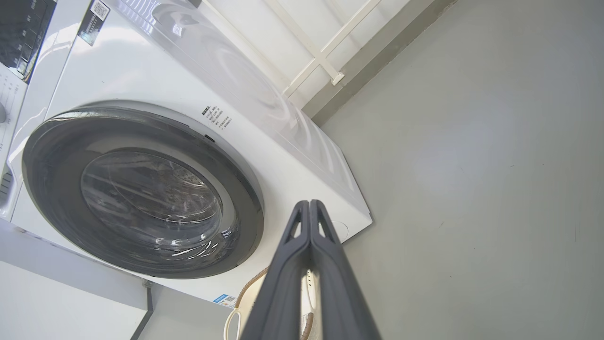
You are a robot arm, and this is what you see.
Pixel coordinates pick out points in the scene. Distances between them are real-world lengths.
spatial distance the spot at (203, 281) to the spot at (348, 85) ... 958 millimeters.
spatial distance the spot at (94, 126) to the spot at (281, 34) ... 890 millimeters.
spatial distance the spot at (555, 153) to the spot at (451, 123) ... 245 millimeters.
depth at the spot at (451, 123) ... 614 millimeters.
